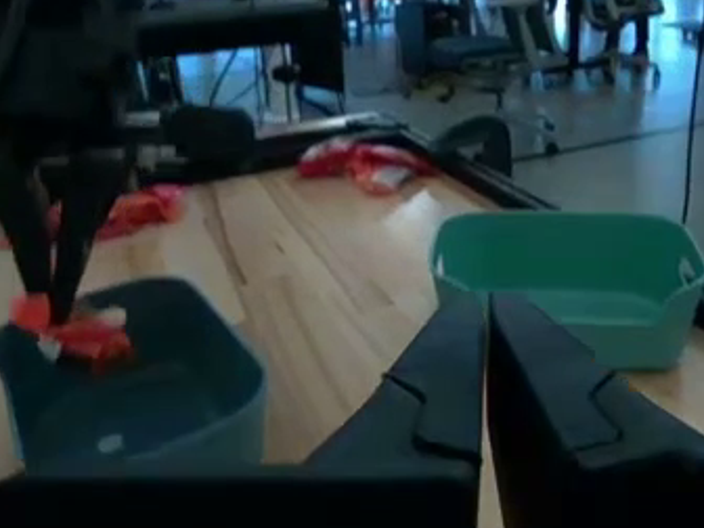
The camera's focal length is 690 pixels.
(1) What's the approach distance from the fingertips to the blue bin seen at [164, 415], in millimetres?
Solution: 207 millimetres
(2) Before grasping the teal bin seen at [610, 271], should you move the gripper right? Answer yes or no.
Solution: yes
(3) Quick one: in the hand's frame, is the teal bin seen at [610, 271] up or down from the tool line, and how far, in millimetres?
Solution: 146 millimetres down
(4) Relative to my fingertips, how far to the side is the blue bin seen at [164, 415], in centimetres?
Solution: 13.8 centimetres left
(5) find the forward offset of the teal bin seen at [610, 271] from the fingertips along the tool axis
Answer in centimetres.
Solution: 31.5 centimetres
